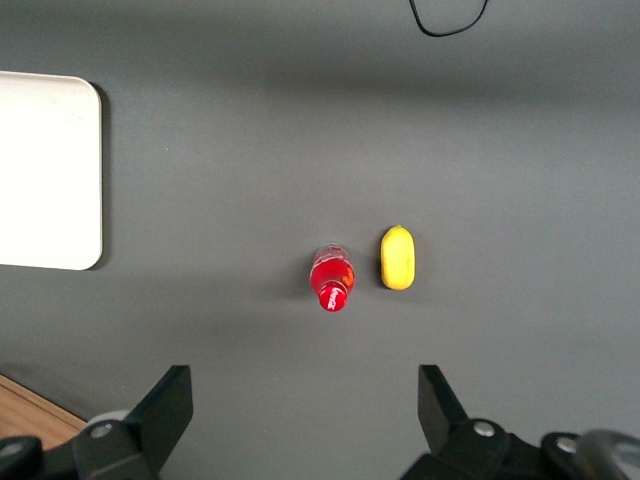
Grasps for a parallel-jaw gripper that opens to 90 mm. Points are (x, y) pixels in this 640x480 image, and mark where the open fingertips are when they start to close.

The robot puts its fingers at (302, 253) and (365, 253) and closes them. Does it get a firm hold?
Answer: No

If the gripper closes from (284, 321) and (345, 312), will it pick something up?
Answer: No

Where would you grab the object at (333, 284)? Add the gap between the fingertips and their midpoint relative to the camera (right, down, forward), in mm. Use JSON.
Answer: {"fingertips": [[301, 286], [363, 288]], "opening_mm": 65, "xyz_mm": [8, 49, 404]}

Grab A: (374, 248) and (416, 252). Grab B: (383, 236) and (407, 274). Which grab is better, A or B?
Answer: A

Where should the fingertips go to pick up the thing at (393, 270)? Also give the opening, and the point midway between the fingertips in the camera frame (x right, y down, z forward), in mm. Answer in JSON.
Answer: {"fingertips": [[372, 256], [417, 255]], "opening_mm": 63, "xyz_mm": [99, 22, 540]}

